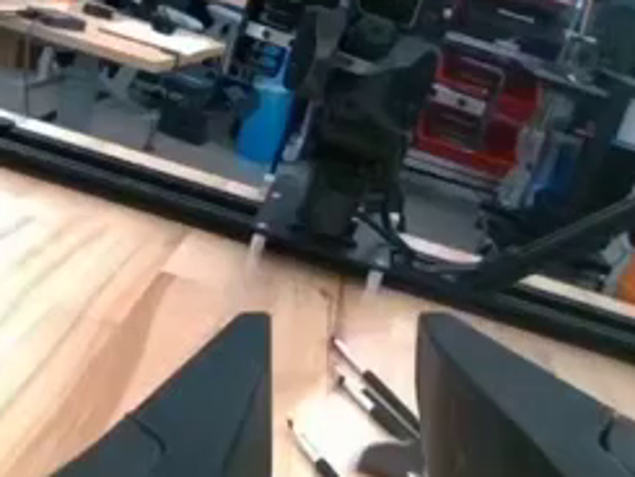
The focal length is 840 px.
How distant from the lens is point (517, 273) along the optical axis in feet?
2.462

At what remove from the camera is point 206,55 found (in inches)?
85.78

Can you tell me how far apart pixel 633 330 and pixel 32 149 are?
57.7 centimetres

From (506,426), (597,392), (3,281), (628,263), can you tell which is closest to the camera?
(506,426)

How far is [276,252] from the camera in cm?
74.0

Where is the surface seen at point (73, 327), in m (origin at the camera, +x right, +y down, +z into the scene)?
(-0.151, 0.055, 0.513)

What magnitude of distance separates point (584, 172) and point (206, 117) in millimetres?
2178

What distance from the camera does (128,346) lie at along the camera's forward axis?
1.682 ft

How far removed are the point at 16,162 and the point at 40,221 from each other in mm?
117

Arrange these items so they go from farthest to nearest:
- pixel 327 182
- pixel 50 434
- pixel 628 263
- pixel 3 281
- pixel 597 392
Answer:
pixel 628 263
pixel 327 182
pixel 597 392
pixel 3 281
pixel 50 434

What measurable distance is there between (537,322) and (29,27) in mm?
1519

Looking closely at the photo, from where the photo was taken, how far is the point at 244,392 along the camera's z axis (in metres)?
0.082

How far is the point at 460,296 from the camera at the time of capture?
2.468 ft

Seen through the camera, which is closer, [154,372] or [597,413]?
[597,413]

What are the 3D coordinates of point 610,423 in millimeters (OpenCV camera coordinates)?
(25, 16, 75)

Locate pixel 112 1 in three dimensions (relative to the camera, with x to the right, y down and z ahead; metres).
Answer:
(-0.601, -0.695, 2.408)

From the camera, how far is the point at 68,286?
0.562 meters

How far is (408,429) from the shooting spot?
1.695 ft

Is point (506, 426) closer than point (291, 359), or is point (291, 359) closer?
point (506, 426)

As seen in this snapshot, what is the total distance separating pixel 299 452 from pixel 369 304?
0.799 feet

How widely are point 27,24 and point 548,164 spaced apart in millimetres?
2745

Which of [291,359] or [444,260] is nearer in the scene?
[291,359]

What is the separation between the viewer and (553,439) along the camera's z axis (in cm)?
7.2
